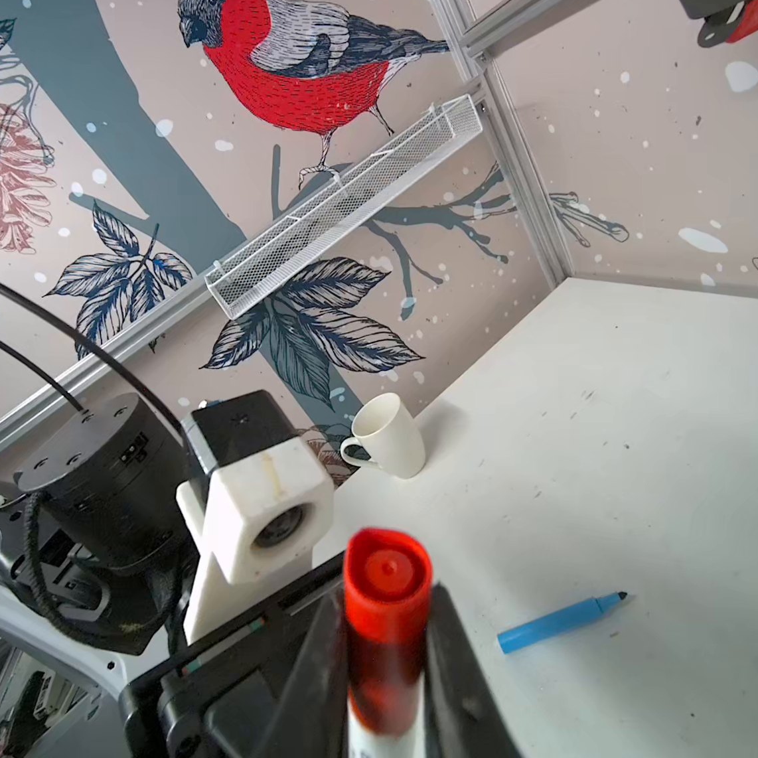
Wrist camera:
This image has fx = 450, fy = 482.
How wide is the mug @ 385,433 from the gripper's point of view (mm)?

I'd put it at 106 millimeters.

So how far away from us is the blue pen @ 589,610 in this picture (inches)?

Roughly 15.4 inches.

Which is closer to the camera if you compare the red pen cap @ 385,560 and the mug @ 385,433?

The red pen cap sits closer.

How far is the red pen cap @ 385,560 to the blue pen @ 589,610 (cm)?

Looks like 40.4 centimeters.

